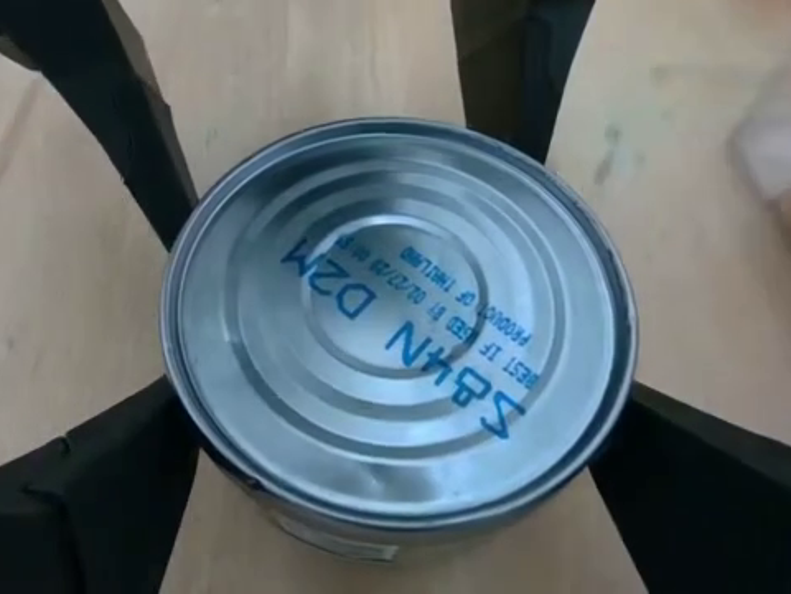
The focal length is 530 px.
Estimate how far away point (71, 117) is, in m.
0.191
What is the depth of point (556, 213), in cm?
9.2
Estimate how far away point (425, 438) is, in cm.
7.5
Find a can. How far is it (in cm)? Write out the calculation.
Pixel: (401, 312)
Edge pixels: (205, 437), (593, 219)
Size in the image = sqrt((593 - 205)^2 + (437 - 219)^2) = 445 px
Actual size: about 7.2 cm
Distance from the camera = focal length * actual size / size in the image = 530 * 7.2 / 445 = 8.6 cm
